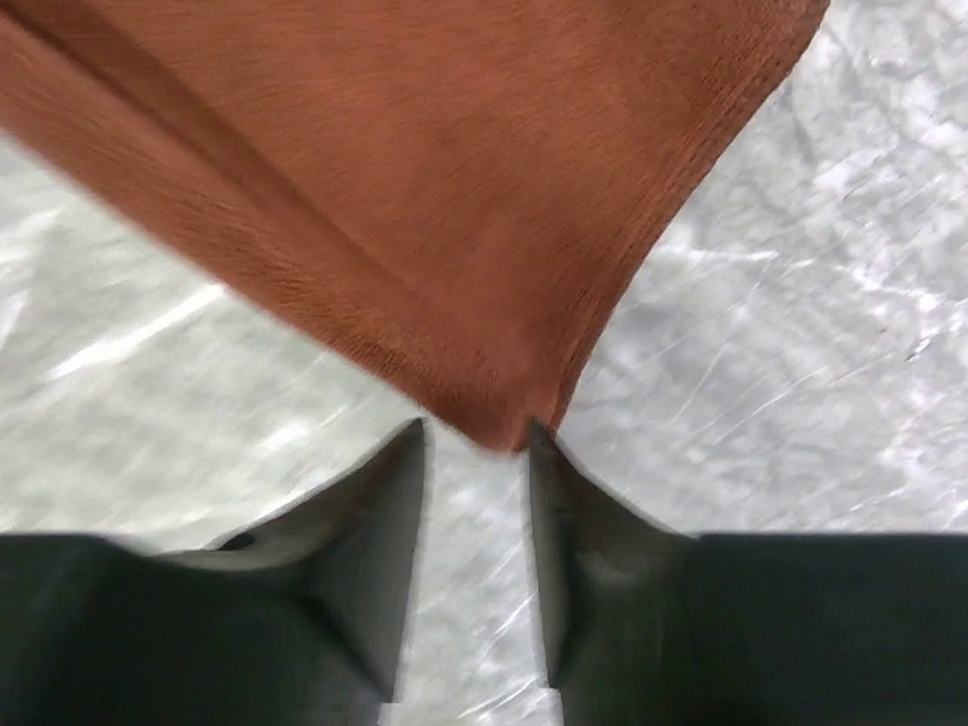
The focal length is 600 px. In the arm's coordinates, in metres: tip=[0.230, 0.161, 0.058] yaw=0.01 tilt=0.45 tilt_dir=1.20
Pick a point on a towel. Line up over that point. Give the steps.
Towel: at (454, 182)
Spot straight below the gripper: (459, 368)
Offset right in the image ≈ 0.001 m
Offset up in the image ≈ 0.055 m
Image right, in the arm's axes = (cos(yaw), sin(yaw)) = (cos(0.01), sin(0.01)) = (1.000, 0.010)
Image up, in the arm's axes = (-sin(yaw), cos(yaw)) = (-0.010, 1.000)
Move = offset right × image right + offset up × image up = 0.001 × (1.000, 0.010) + 0.055 × (-0.010, 1.000) = (0.000, 0.055) m
Goal = tip + move = (0.230, 0.161) + (0.000, 0.055) = (0.230, 0.216) m
Length of the move = √(0.000² + 0.055²) = 0.055 m
Already lined up (within 0.02 m)? 0.055 ≥ 0.02, so no
